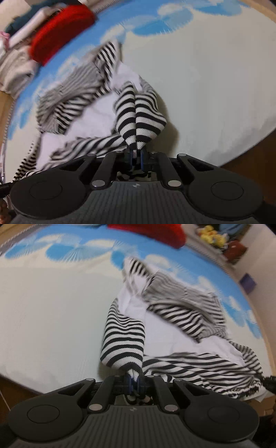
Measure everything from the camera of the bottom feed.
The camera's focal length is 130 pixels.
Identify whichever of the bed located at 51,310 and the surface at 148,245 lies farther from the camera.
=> I think the surface at 148,245.
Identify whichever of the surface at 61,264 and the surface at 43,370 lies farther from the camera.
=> I think the surface at 61,264.
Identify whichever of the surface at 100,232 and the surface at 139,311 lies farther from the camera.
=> I think the surface at 100,232.
